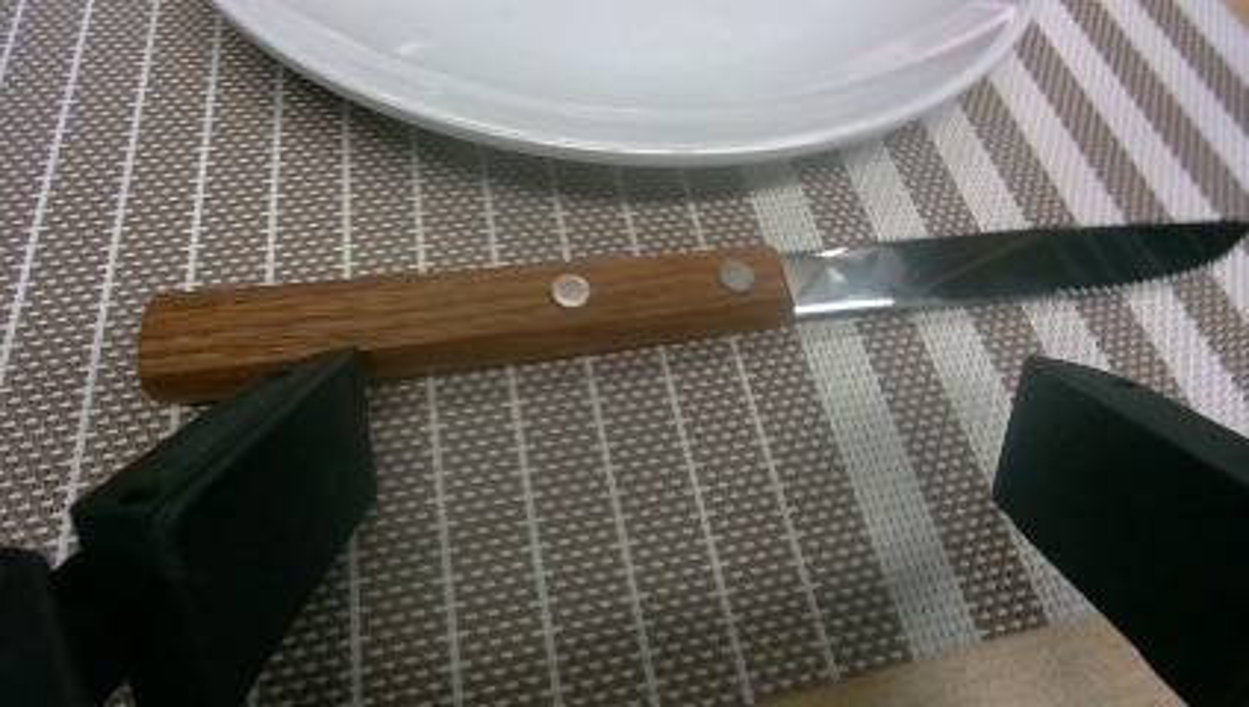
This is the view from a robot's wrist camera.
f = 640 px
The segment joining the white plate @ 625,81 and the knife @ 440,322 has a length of 7 cm.
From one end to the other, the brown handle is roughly 10 cm.
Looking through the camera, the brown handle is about 10 cm away.
